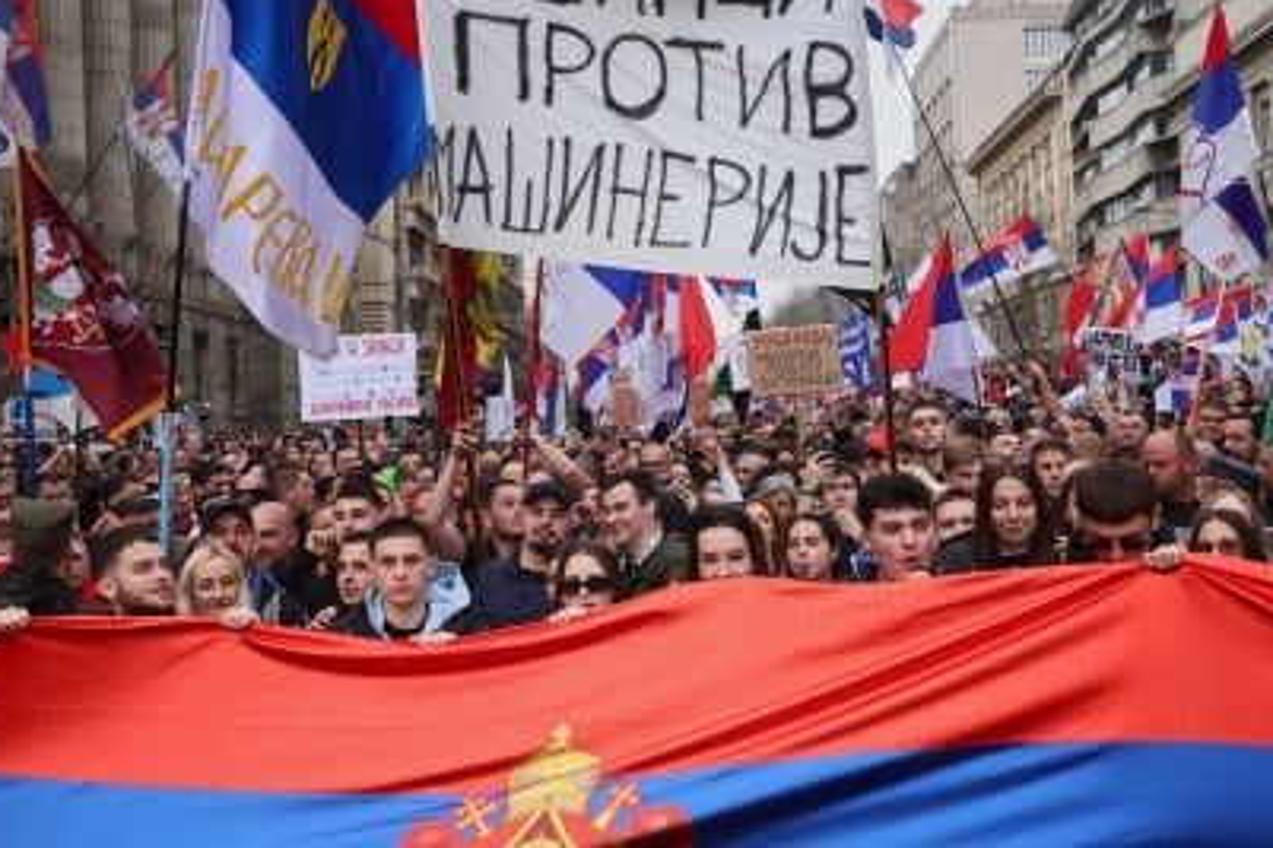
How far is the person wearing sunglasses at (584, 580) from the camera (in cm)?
601.2
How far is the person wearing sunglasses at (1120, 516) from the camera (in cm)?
536.3
